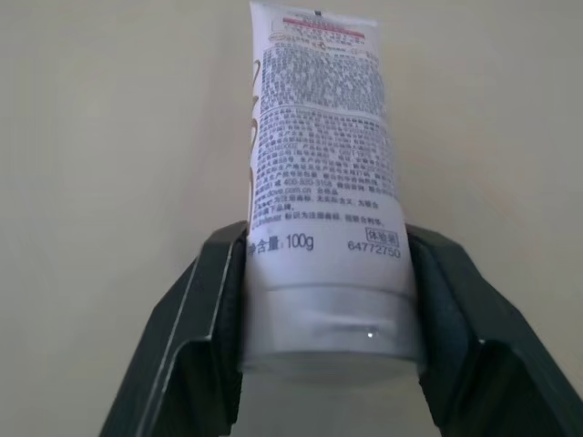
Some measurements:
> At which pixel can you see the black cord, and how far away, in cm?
can't see any black cord
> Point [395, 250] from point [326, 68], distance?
6cm
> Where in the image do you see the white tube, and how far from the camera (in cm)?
[320, 137], 9cm
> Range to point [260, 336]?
7cm
